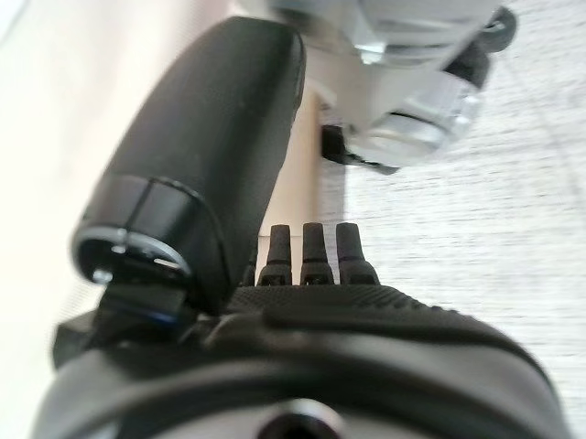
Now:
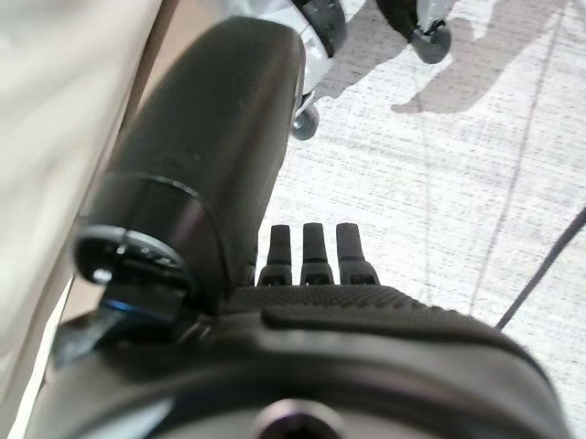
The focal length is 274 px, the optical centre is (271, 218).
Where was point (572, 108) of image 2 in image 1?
out of view
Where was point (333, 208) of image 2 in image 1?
[457, 229]
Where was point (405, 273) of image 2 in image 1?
[574, 272]
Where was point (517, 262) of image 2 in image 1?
out of view
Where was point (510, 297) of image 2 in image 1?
out of view
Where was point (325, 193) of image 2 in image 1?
[440, 216]
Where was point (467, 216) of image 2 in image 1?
out of view
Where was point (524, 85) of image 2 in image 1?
out of view
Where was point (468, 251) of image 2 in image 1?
out of view
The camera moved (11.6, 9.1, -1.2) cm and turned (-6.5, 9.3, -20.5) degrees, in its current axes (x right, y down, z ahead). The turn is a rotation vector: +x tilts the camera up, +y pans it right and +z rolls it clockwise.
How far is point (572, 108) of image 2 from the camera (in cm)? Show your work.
Match in image 1: out of view, so can't triangulate
Depth by eye ≈ 51.4 cm
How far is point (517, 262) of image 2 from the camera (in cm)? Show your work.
Match in image 1: out of view, so can't triangulate
Depth by eye ≈ 56.7 cm
